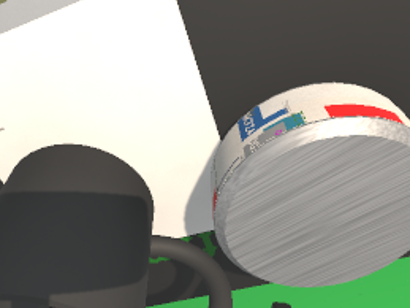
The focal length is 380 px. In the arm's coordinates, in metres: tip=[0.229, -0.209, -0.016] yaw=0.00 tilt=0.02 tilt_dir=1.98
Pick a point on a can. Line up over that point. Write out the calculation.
Can: at (323, 186)
Where the gripper would land: (174, 201)
Offset right in the picture ≈ 0.052 m
Offset up in the picture ≈ 0.038 m
Picture right, in the arm's axes = (cos(yaw), sin(yaw)) = (cos(0.00), sin(0.00)) = (1.000, 0.000)
Picture up, in the arm's axes = (-sin(yaw), cos(yaw)) = (0.000, 1.000)
Move = offset right × picture right + offset up × picture up = 0.052 × (1.000, 0.000) + 0.038 × (0.000, 1.000) = (0.052, 0.038) m
New position = tip + move = (0.229, -0.209) + (0.052, 0.038) = (0.281, -0.171) m
Distance to move = √(0.052² + 0.038²) = 0.064 m
Lined up to begin with (within 0.02 m)? 0.064 ≥ 0.02, so no
